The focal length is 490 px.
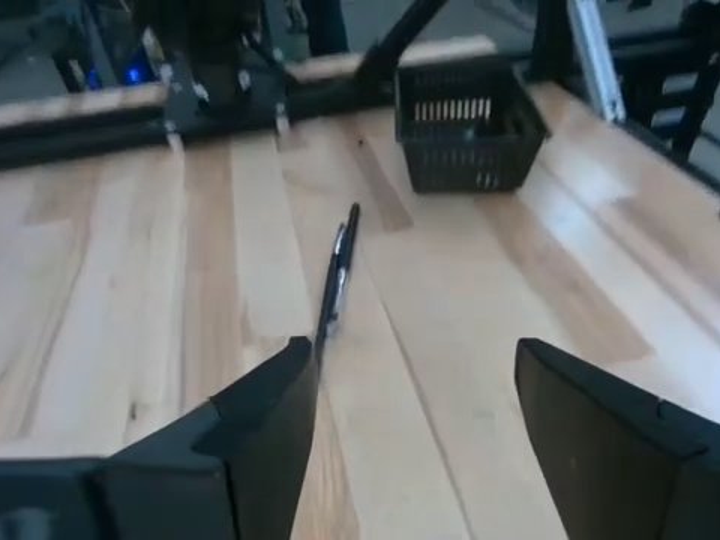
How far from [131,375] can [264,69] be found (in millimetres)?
360

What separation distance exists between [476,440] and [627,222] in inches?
8.45

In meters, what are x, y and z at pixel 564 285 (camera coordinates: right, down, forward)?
(0.131, 0.010, 0.303)

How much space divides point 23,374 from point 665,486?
0.330 meters

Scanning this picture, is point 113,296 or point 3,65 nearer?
point 113,296

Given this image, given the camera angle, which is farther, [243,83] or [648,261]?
[243,83]

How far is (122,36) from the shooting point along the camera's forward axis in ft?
6.153

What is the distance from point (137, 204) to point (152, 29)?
0.166 metres

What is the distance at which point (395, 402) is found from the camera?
0.822 ft

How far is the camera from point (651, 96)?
0.575 metres

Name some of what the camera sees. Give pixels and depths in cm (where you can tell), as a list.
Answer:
- black mesh tray [468, 122]
- thin dark-handled brush [332, 278]: 32.2 cm

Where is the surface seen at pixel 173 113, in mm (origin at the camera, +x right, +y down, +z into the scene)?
(-189, -159, 501)

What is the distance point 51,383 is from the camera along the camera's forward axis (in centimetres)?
28.1

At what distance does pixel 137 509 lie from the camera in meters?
0.039

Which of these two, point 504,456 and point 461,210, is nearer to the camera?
point 504,456

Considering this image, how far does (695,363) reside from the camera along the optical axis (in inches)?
9.85

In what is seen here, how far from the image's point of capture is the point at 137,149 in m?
0.501

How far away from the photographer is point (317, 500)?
216mm
